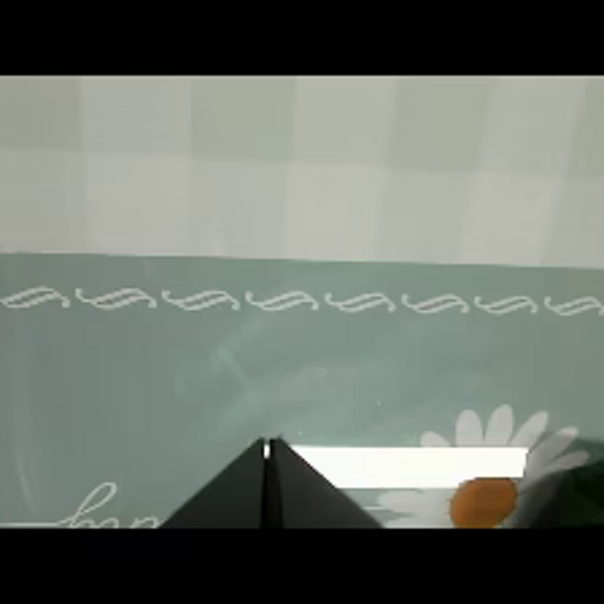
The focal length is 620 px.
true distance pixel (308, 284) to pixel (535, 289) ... 0.12 m
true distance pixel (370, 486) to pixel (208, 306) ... 0.14 m
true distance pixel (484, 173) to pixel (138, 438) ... 0.21 m
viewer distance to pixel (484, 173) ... 0.28 m
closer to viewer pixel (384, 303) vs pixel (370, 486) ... Pixel (384, 303)
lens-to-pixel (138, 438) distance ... 0.31 m
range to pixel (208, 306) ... 0.28 m
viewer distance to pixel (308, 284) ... 0.29 m
